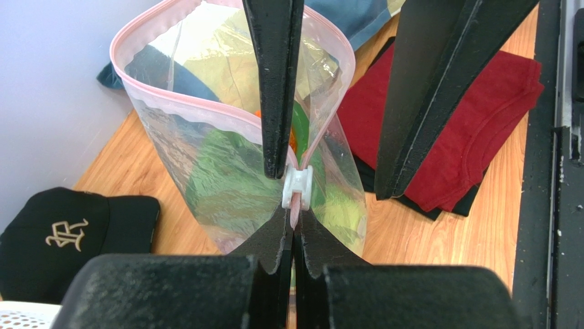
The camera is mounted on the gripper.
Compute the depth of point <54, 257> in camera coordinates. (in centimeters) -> 39.4 centimetres.
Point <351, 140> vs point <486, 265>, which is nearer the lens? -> Point <486, 265>.
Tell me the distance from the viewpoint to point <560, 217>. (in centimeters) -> 35.5 centimetres.
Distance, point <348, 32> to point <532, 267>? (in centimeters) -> 41.7 centimetres.
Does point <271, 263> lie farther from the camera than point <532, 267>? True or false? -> False.
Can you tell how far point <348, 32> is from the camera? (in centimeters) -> 49.1 centimetres.
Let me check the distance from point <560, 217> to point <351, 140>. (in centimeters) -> 27.0 centimetres.
